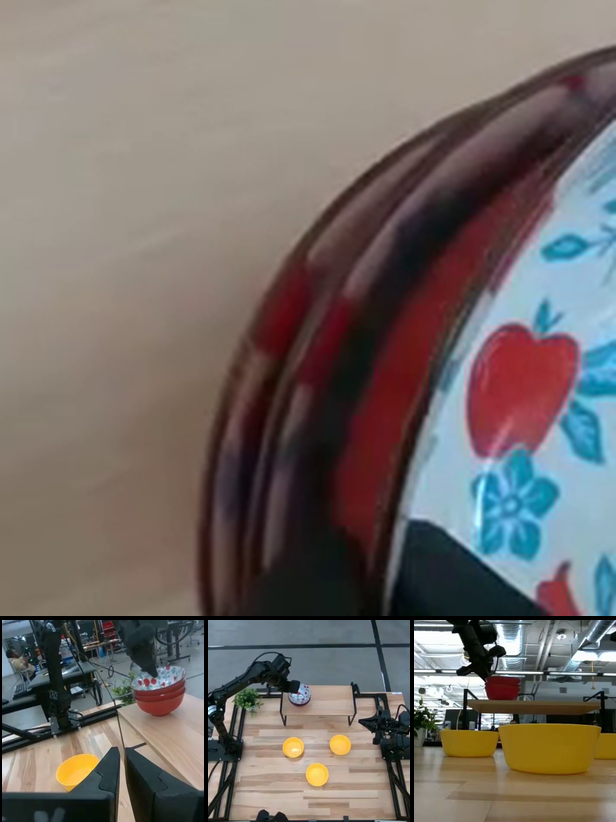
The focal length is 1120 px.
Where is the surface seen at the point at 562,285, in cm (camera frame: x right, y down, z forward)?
(3.1, -0.3, 14.0)

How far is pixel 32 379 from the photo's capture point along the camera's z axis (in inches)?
6.68

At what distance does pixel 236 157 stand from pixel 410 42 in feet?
0.125

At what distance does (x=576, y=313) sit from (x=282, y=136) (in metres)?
0.065

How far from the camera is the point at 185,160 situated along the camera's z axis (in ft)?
0.593

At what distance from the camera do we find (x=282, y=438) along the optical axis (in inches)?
4.38

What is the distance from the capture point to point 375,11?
19.5 centimetres

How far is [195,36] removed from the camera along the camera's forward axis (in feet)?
0.600

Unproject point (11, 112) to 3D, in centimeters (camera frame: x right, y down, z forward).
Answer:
(-4.5, -3.0, 17.1)

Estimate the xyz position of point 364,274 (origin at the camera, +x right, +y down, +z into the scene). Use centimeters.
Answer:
(0.6, -0.3, 11.3)

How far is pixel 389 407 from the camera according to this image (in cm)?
10.1

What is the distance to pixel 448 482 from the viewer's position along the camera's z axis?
0.134 meters

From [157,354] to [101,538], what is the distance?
0.030 meters

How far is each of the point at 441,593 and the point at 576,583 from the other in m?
0.065

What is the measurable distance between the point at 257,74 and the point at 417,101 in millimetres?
29

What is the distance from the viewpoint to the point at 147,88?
17.9cm

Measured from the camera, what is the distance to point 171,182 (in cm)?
18.0

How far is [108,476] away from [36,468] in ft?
0.037
